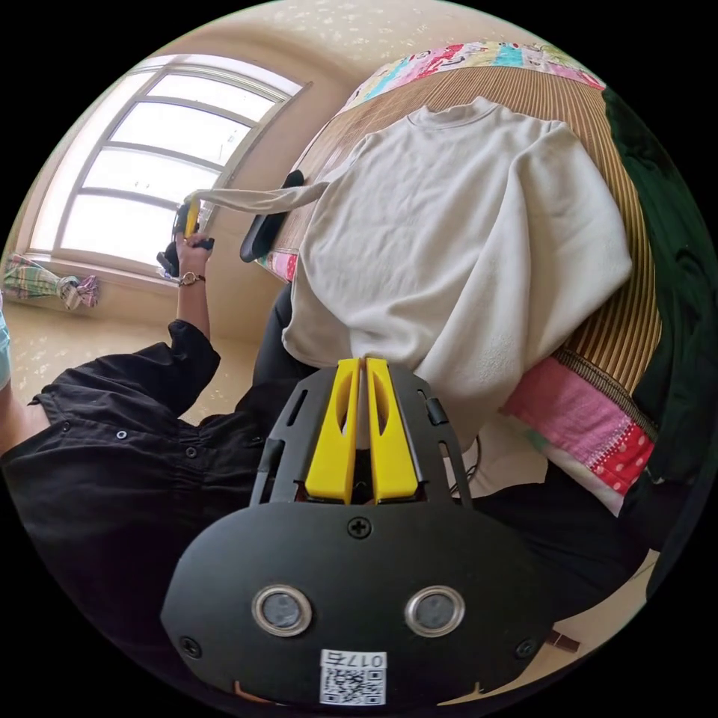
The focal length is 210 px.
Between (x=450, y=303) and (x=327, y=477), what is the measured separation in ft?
0.733

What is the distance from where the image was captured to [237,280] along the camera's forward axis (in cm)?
144.3

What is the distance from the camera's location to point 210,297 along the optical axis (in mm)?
1411

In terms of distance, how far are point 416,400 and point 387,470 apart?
1.43 inches

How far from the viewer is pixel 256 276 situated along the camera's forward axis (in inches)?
58.73

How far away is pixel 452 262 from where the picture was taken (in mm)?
221

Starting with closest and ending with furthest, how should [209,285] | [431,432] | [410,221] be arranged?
[431,432] < [410,221] < [209,285]

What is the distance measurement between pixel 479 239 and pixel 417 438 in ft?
0.806

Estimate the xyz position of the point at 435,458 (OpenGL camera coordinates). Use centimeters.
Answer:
(2.7, -3.3, -6.7)

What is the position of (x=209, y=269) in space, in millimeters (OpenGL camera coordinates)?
(-1178, 760, -1304)

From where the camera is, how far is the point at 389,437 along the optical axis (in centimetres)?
7.5

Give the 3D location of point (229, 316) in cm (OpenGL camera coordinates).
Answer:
(-111.1, 42.1, -156.7)

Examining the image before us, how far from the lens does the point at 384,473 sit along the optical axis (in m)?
0.063

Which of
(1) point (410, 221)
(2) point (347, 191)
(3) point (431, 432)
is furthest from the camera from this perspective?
(2) point (347, 191)

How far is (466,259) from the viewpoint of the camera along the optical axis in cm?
20.7

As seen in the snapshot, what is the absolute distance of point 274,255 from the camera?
672 mm

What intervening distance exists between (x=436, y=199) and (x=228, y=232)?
1.671m

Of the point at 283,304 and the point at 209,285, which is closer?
the point at 283,304

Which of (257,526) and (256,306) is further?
(256,306)

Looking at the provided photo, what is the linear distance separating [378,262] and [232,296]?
1.657 meters

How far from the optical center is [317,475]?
6.2 centimetres

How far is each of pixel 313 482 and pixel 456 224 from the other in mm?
302

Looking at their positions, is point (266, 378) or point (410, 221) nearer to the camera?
point (410, 221)
